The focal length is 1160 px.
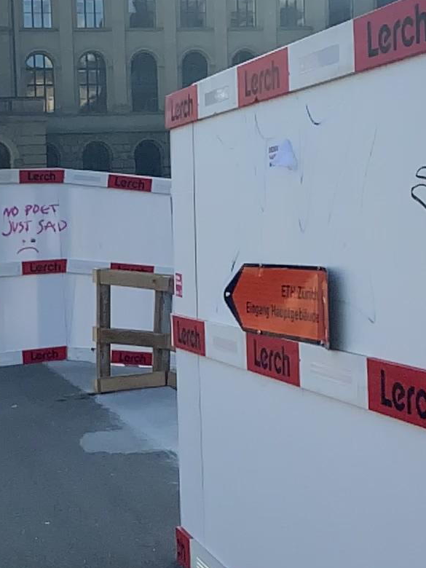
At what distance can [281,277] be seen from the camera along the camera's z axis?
154 inches

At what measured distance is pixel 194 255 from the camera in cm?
483

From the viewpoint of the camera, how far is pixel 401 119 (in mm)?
3092

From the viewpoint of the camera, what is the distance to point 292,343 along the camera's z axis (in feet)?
12.7

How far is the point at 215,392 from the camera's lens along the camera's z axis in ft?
15.7

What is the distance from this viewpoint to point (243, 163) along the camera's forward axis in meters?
4.50
